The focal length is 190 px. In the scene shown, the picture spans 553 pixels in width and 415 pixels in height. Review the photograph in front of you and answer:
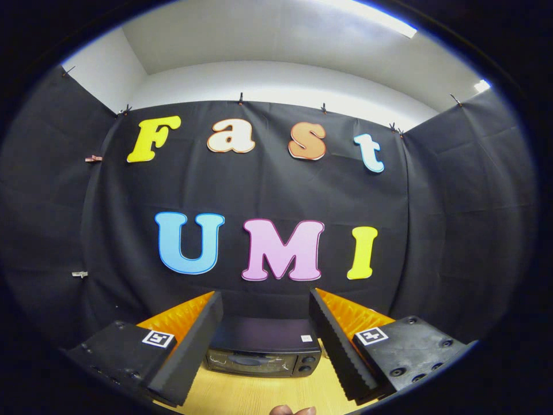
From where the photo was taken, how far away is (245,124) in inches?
41.14

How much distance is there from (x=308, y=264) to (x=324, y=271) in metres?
0.097

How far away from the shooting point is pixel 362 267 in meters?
0.878

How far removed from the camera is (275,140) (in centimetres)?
102.6

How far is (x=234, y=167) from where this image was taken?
3.062ft

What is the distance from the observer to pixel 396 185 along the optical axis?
1074 mm

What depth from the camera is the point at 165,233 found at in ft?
2.564

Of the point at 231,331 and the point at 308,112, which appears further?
the point at 308,112

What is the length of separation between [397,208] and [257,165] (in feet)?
2.957

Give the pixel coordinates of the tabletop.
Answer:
[262,395]

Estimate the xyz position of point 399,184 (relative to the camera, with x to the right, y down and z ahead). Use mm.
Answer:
(836, -185, 1081)

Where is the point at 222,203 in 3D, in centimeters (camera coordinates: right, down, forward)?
(-25.4, -2.2, 86.8)

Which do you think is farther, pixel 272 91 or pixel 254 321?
pixel 272 91

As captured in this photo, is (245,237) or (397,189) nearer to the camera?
(245,237)

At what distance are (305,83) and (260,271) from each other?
5.847 ft

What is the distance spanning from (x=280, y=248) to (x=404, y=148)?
134.7cm

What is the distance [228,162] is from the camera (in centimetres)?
93.8

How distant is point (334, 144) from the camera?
1093 mm
